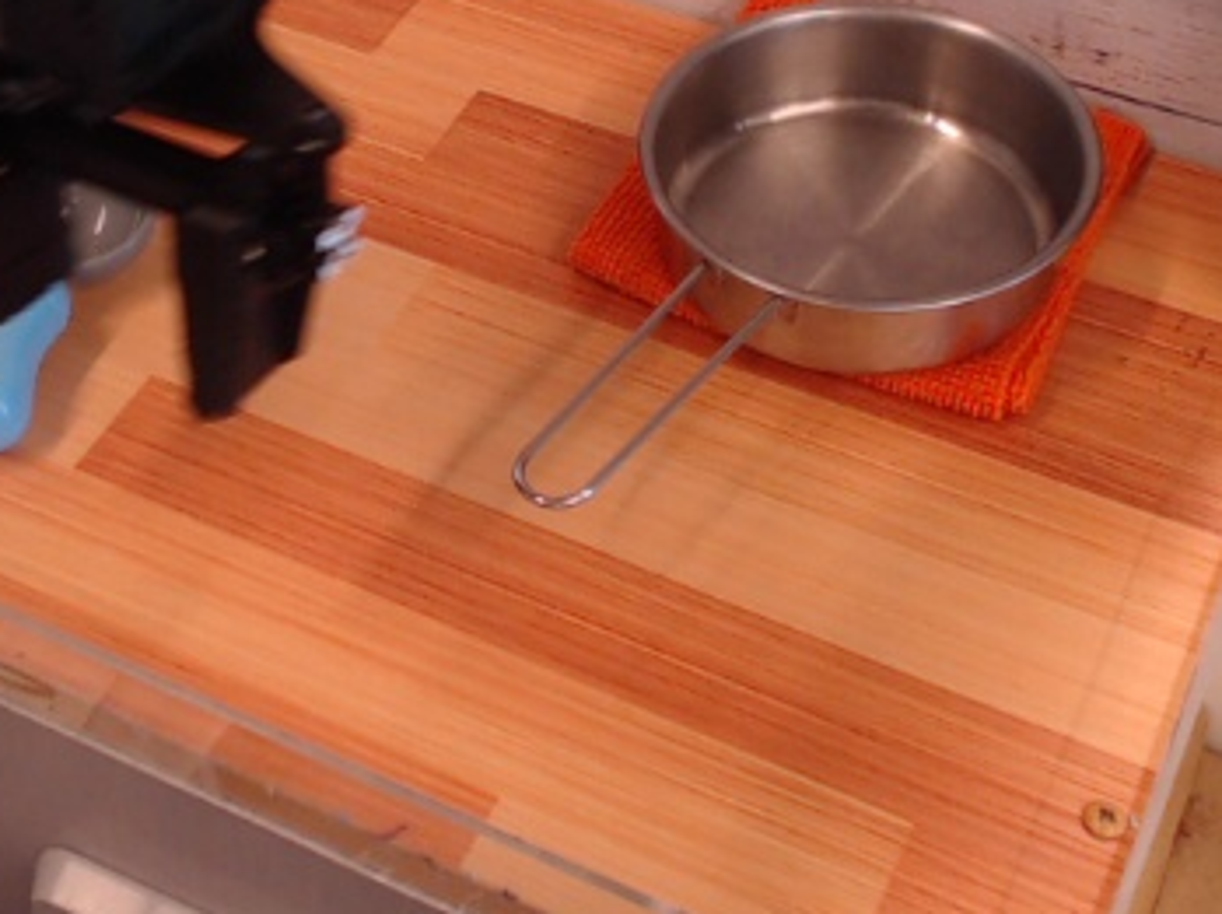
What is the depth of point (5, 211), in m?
0.410
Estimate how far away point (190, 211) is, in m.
0.363
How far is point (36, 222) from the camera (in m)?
0.419
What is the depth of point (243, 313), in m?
0.371
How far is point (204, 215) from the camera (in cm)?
36.1
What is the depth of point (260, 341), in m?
0.394
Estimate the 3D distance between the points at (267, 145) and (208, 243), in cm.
2.0
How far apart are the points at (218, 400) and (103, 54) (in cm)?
6.9
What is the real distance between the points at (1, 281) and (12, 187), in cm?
2.0
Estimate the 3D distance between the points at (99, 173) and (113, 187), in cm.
0.4
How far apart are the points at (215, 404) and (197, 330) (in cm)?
1.7
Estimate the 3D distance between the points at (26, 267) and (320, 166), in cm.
9.0
